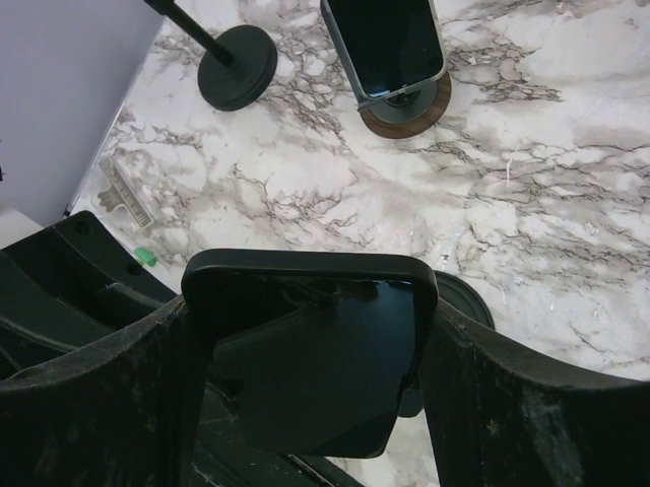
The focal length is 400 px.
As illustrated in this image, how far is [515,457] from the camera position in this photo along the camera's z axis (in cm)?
6.7

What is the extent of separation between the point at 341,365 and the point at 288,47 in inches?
17.73

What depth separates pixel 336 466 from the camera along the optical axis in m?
0.354

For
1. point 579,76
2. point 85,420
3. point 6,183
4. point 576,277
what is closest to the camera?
point 85,420

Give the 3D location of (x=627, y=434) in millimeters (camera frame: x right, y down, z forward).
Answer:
(35, 22, 46)

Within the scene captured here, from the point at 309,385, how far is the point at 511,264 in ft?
0.825

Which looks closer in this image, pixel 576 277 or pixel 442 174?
pixel 576 277

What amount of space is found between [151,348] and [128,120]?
576 millimetres

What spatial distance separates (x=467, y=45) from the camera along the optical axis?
389mm

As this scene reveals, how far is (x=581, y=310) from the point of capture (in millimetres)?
305

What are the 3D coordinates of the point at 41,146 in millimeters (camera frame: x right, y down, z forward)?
(-411, -143, 563)

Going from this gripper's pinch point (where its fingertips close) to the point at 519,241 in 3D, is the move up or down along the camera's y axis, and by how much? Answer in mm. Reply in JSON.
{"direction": "up", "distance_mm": 23}

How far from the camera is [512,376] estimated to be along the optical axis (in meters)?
0.069

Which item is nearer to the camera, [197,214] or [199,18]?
[197,214]

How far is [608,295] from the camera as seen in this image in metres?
0.300

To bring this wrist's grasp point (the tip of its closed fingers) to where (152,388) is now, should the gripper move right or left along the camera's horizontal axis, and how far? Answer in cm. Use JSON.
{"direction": "left", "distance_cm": 3.5}

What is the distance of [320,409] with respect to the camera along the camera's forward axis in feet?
0.495

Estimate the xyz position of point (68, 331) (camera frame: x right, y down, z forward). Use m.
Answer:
(-0.104, 0.034, 0.158)

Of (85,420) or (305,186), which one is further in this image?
(305,186)

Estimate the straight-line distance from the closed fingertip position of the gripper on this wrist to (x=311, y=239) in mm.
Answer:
263

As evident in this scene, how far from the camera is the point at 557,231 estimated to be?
1.060 feet

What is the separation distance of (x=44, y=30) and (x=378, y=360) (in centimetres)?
63.6

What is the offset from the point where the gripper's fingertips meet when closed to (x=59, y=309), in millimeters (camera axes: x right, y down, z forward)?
(-105, 7, 13)

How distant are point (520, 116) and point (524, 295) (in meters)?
0.161

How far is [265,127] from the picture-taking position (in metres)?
0.466

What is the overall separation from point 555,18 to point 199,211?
0.417 meters

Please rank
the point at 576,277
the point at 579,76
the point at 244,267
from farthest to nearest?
the point at 579,76, the point at 576,277, the point at 244,267
